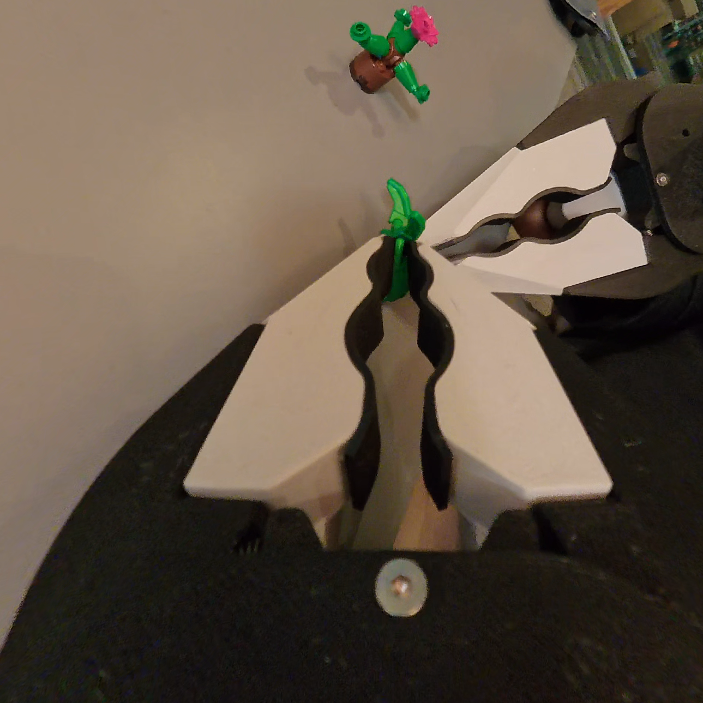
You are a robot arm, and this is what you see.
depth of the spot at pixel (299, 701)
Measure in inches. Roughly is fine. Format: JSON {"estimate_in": 2}
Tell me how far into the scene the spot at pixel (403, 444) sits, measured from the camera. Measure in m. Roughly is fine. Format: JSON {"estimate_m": 0.17}
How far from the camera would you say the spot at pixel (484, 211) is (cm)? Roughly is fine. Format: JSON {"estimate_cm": 16}
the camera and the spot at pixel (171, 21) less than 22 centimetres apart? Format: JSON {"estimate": true}
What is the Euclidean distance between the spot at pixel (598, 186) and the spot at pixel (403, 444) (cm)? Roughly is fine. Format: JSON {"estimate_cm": 13}
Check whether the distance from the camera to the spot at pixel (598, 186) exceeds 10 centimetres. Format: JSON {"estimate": true}
